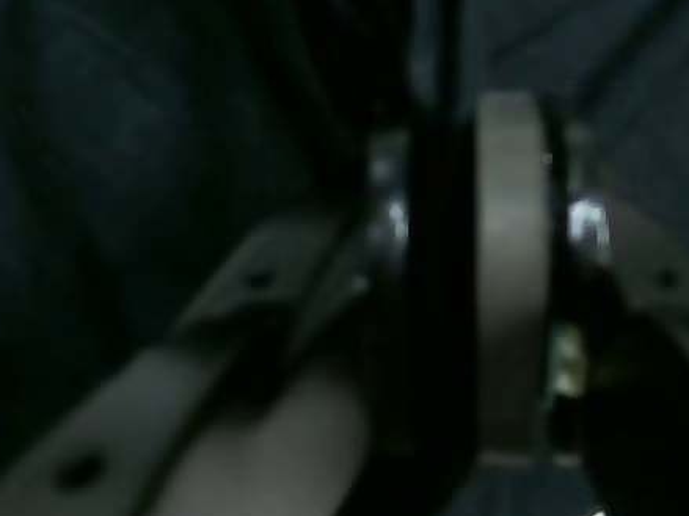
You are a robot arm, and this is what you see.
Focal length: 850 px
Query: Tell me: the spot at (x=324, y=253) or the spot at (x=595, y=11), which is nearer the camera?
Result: The spot at (x=324, y=253).
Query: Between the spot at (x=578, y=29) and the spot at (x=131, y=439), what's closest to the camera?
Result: The spot at (x=131, y=439).
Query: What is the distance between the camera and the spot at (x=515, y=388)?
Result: 9.8 cm.
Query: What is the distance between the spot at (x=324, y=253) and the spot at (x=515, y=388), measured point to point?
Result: 2.8 cm.
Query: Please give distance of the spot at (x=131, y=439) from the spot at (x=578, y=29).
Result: 12.1 cm.
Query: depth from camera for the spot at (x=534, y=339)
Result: 9.5 cm.
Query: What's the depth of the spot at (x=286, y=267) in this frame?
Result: 8.9 cm.
